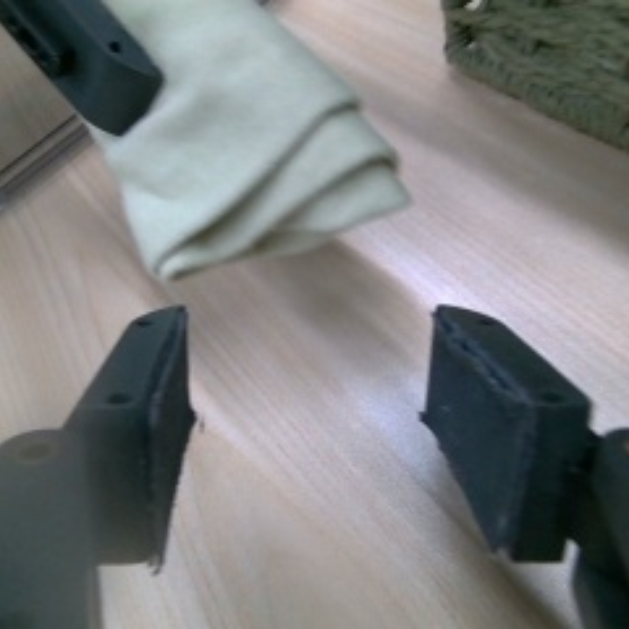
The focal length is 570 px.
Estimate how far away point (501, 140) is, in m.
0.159
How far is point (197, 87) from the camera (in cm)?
12.3
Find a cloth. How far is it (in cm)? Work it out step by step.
Pixel: (252, 163)
Edge pixels: (108, 163), (333, 76)
Span in pixels = √((333 − 108)² + (163 − 76)²) = 241 px
Real span ≈ 5.5 cm
Distance from the camera = focal length × real span / span in pixels = 570 × 5.5 / 241 = 13.0 cm
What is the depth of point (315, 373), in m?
0.144
